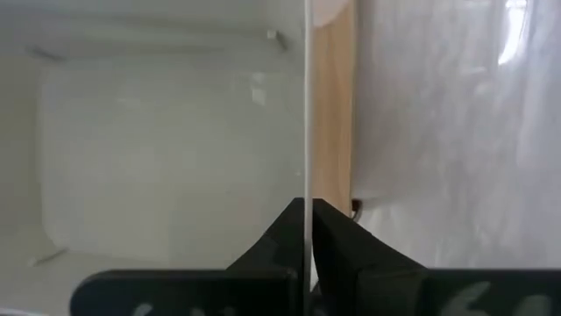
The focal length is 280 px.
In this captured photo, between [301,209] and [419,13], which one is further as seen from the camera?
[419,13]

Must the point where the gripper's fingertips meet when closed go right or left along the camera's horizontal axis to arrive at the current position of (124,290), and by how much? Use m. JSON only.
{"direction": "left", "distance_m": 0.030}

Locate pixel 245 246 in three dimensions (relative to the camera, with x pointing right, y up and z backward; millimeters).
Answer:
(-25, -56, -187)

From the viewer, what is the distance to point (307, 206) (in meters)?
0.095

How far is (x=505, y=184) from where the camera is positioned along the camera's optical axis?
196 millimetres

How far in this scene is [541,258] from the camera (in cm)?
19.7

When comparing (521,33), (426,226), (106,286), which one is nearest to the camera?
(106,286)

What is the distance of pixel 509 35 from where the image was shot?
0.577 feet

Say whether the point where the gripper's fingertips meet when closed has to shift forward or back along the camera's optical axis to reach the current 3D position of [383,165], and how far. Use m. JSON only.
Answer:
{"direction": "forward", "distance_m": 0.121}

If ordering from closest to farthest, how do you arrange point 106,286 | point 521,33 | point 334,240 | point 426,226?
point 106,286 < point 334,240 < point 521,33 < point 426,226

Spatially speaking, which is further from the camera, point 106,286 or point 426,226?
point 426,226

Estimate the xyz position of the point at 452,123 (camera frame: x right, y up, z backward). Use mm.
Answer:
(121, 27, -202)

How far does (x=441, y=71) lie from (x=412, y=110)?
32 millimetres

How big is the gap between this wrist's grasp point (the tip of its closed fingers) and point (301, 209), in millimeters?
17

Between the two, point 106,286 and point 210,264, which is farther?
point 210,264

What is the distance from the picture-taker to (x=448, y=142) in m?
0.206

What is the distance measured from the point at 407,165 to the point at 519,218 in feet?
0.269

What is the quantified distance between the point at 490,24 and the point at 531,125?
70 millimetres

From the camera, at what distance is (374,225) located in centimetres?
24.5

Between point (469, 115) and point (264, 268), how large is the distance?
0.200 meters

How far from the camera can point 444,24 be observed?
7.44 inches

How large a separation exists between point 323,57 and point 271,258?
0.186 meters

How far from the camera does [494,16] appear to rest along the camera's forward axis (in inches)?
6.96

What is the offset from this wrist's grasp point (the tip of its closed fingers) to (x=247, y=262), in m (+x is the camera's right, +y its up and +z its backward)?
(-0.018, -0.003, 0.049)

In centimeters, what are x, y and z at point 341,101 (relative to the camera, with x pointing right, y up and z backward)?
(4.5, 4.6, -21.9)

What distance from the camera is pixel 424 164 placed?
21.6 cm
